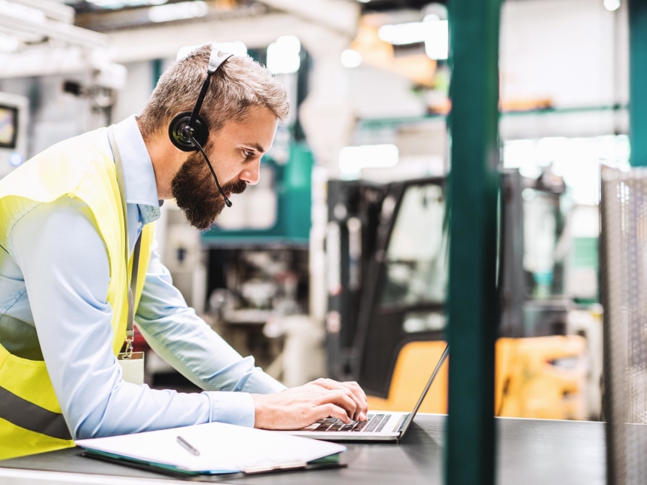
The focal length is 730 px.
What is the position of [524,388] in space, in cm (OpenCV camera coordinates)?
(147, 107, 534)

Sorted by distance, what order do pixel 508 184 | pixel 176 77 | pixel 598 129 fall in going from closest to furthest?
pixel 176 77, pixel 508 184, pixel 598 129

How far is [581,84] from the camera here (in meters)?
10.5

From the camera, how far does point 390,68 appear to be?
930 centimetres

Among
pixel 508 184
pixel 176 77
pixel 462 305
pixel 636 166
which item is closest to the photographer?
pixel 462 305

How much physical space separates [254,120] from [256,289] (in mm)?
6449

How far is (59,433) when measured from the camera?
4.92 feet

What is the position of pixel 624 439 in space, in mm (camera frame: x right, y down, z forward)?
(373, 244, 909)

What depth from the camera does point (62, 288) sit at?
1275 millimetres

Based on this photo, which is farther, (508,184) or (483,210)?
(508,184)

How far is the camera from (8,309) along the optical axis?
4.67 feet

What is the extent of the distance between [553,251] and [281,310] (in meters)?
2.91

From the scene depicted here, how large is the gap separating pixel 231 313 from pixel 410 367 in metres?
3.37

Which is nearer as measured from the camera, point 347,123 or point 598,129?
point 347,123

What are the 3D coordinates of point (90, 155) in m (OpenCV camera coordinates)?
(-0.47, -0.17, 1.45)

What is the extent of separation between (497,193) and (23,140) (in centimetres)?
389

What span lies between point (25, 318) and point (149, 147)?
463mm

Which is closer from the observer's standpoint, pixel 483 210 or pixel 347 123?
pixel 483 210

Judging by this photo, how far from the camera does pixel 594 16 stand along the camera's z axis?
33.9ft

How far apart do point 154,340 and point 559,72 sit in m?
9.85

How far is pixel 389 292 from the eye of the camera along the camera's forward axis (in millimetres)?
5410

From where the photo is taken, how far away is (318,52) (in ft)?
25.2

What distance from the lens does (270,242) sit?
26.0 ft
